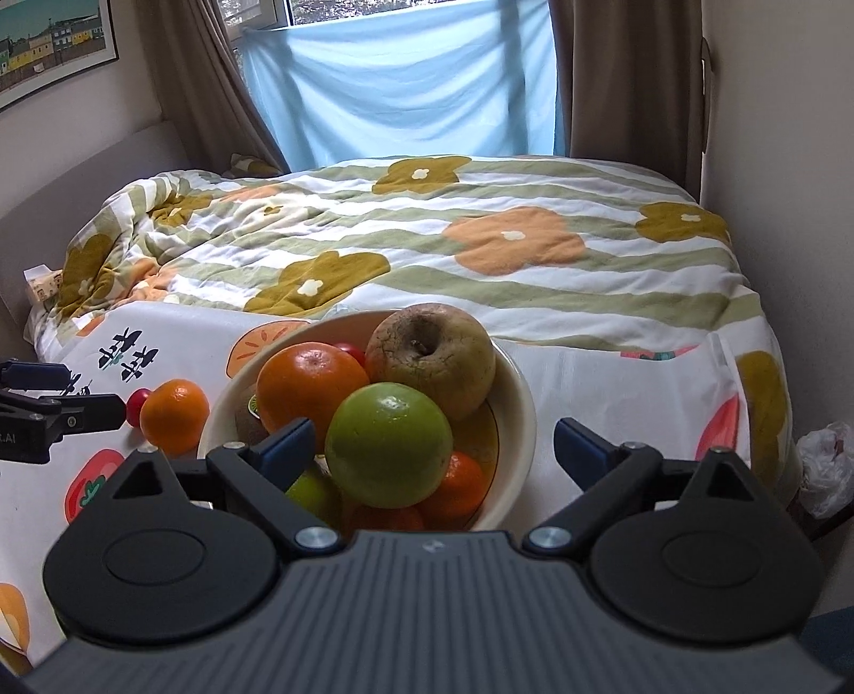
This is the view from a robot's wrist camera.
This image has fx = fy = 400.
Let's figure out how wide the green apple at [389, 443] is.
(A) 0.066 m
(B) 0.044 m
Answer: (B)
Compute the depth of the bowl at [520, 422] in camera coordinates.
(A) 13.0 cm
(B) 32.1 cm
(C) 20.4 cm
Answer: (C)
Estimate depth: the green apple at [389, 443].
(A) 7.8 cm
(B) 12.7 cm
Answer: (B)
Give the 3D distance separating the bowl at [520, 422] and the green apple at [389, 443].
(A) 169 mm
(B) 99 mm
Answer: (B)
